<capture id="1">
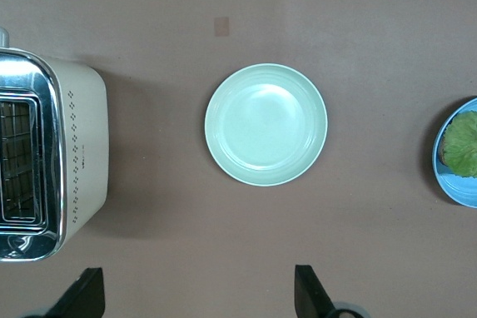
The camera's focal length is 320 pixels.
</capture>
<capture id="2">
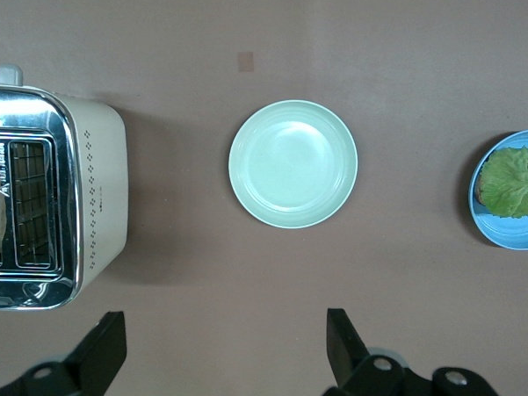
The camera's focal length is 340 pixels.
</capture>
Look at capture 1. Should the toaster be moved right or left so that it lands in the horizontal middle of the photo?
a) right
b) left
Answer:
a
